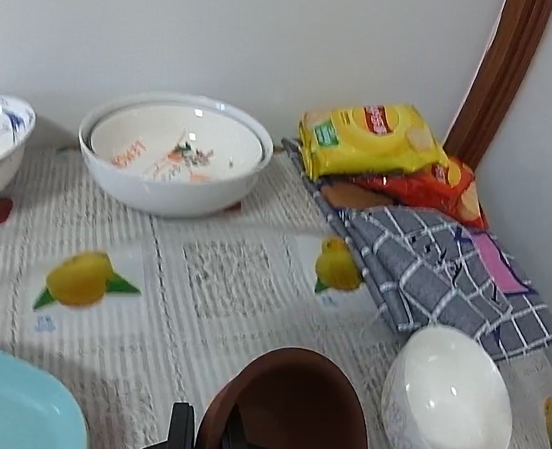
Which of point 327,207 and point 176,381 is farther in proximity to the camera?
point 327,207

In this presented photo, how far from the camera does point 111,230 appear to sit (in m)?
0.34

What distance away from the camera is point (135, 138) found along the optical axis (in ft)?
1.38

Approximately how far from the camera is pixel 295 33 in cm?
46.5

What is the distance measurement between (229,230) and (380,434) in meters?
0.23

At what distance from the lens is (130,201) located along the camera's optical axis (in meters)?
0.33

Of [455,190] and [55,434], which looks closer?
[55,434]

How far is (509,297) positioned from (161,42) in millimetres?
511

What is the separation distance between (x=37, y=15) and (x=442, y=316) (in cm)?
50.6

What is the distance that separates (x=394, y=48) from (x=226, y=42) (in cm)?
25.5

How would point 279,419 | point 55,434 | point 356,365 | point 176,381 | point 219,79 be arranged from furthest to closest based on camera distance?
1. point 219,79
2. point 356,365
3. point 176,381
4. point 55,434
5. point 279,419

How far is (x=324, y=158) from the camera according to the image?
45.9cm

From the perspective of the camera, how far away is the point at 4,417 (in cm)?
17.3

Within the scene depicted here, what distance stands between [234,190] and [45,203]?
19.3 centimetres

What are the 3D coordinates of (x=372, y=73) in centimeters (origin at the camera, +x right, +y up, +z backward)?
(15.1, 23.4, -54.4)

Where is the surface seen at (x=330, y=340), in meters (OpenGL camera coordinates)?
(0.049, -0.097, -0.318)

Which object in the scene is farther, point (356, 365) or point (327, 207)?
point (327, 207)

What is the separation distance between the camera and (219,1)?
40.3 cm

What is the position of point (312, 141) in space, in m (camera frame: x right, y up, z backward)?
(0.046, 0.103, -0.464)

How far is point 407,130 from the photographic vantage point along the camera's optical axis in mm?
460

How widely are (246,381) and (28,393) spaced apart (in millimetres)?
176

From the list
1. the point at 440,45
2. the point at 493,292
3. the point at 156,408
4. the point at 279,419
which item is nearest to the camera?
the point at 279,419

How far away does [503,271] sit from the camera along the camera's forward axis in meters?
0.43
